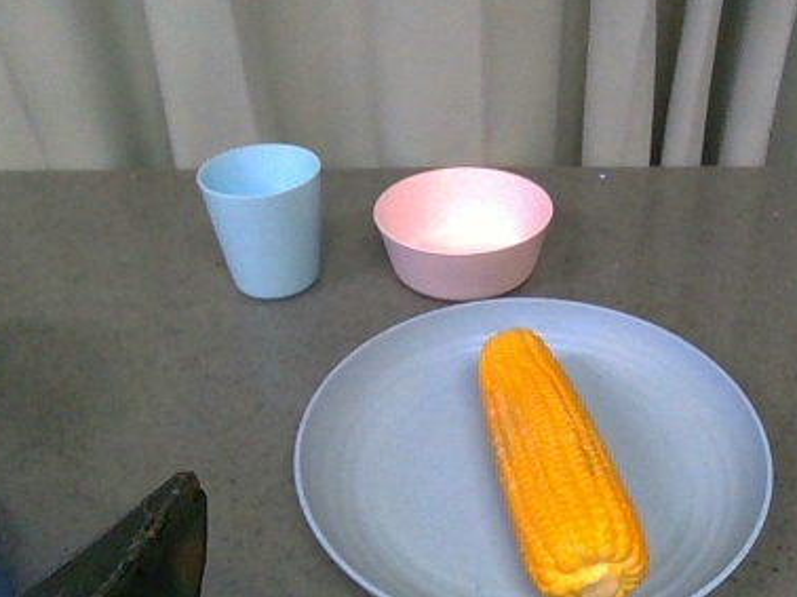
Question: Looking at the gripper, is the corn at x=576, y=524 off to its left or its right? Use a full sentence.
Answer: Aligning the TCP with the corn at x=576, y=524 requires a shift to the right.

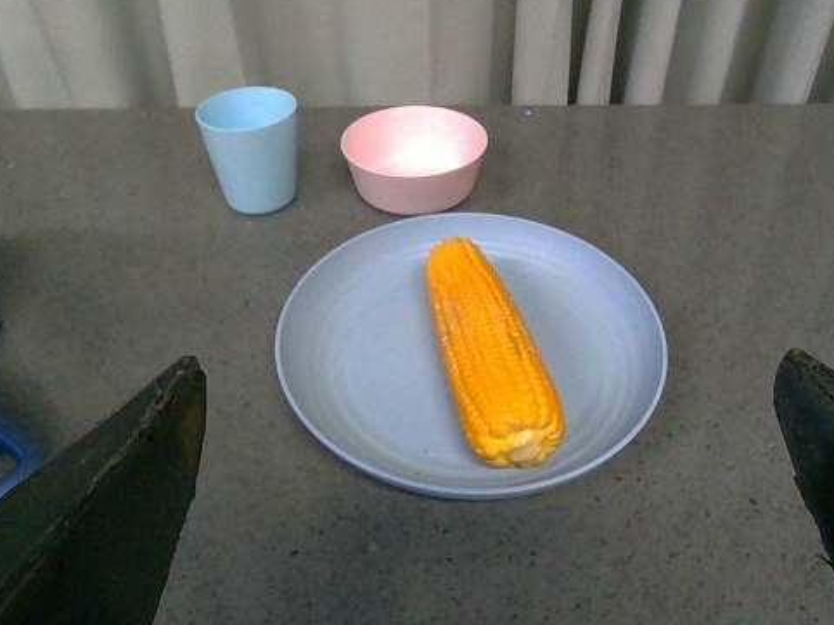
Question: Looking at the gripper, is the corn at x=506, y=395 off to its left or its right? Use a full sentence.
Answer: Aligning the TCP with the corn at x=506, y=395 requires a shift to the right.

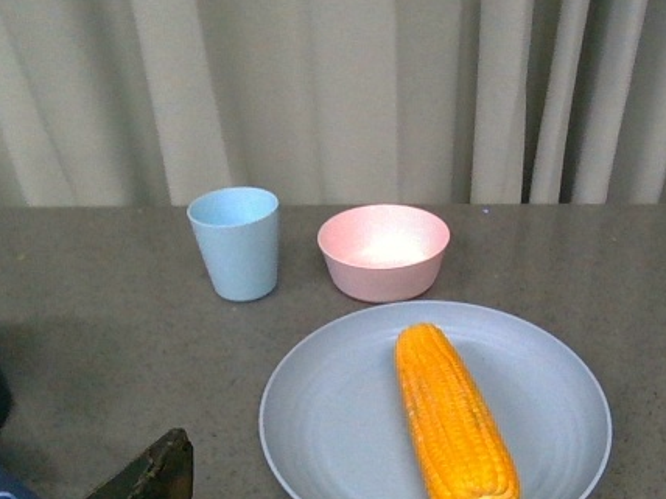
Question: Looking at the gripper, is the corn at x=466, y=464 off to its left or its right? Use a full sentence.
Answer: Aligning the TCP with the corn at x=466, y=464 requires a shift to the right.

